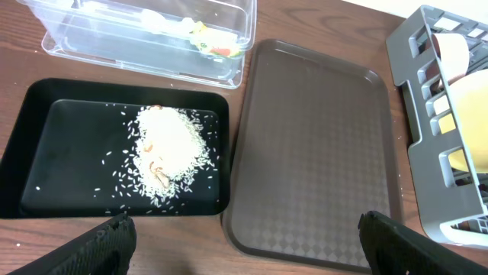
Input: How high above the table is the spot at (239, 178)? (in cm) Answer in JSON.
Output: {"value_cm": 0.0}
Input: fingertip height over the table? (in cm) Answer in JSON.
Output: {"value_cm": 27.0}
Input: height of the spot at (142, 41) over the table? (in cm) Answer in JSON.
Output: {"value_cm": 6.5}
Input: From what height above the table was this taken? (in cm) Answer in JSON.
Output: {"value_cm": 36.8}
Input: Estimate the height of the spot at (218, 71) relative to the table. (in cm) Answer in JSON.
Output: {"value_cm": 2.1}
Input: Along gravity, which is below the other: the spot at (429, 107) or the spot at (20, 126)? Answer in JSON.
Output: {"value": "spot at (20, 126)"}
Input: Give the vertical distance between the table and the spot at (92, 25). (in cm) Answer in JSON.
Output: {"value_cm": 7.4}
